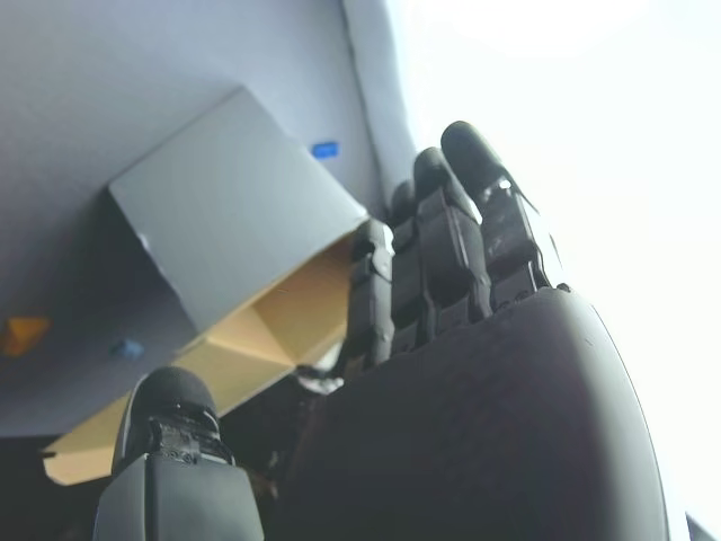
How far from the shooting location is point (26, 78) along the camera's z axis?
0.716 feet

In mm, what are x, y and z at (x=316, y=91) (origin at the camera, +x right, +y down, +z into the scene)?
(-69, -196, 370)

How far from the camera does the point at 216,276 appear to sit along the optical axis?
26.1 centimetres

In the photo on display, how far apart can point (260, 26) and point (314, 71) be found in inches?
2.75

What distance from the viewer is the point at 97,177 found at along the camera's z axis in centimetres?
29.3

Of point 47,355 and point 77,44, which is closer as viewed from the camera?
point 77,44

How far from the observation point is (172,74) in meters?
0.273

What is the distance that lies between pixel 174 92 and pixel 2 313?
0.255m

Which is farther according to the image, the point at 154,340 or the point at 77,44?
the point at 154,340

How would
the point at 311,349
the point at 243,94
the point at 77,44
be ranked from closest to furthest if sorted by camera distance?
the point at 77,44, the point at 243,94, the point at 311,349

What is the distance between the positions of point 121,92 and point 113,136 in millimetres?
35

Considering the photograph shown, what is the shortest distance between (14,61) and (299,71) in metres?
0.202

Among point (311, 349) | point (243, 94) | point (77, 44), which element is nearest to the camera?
point (77, 44)

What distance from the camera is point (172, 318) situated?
0.491m

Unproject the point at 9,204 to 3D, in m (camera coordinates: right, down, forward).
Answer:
(-0.276, -0.061, 0.264)

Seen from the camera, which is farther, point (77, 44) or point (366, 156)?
point (366, 156)

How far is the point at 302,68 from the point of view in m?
0.341

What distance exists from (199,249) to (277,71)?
177 millimetres

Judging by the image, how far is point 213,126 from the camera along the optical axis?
0.306m

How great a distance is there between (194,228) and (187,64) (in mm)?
122

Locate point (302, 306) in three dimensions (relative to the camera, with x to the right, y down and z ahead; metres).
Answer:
(-0.100, 0.022, 0.448)

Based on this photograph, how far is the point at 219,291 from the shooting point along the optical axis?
25.8 cm

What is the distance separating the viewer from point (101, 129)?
26.8cm
